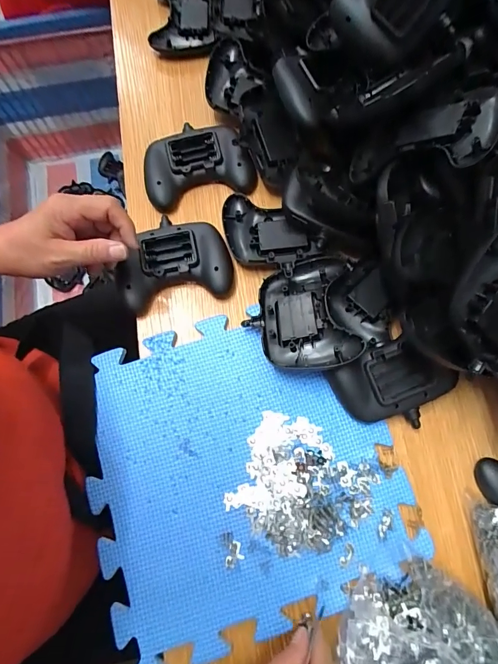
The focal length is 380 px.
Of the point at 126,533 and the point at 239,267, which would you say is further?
the point at 239,267

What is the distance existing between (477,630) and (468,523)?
3.09 inches

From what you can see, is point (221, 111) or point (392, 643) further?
point (221, 111)

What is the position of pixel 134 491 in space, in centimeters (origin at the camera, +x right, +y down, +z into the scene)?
(-10.6, 14.8, 34.8)

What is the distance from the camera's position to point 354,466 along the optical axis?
343 mm

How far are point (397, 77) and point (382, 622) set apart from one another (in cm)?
48.1

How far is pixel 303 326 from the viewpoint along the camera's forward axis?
0.36 m

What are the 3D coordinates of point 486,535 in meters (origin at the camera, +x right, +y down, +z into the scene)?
(0.200, 0.172, 0.307)

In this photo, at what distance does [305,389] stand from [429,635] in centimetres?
21.3

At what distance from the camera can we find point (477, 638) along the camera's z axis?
10.57 inches

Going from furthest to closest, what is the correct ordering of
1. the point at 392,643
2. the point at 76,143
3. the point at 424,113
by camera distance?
the point at 76,143 → the point at 424,113 → the point at 392,643

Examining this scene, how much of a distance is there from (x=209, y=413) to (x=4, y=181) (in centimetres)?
124.7

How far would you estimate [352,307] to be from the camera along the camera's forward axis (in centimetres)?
38.6

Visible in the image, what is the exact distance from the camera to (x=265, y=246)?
1.337ft

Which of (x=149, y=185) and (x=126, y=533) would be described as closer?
(x=126, y=533)

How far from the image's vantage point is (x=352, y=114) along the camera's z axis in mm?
371

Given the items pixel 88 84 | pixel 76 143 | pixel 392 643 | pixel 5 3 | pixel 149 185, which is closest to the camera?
pixel 392 643

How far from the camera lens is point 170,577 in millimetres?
327

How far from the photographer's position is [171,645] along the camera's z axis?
0.31 m

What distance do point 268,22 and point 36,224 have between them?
0.36 metres

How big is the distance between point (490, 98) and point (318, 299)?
0.711ft

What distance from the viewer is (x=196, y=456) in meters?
0.35

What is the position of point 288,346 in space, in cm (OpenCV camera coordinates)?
(3.9, 1.5, 35.9)
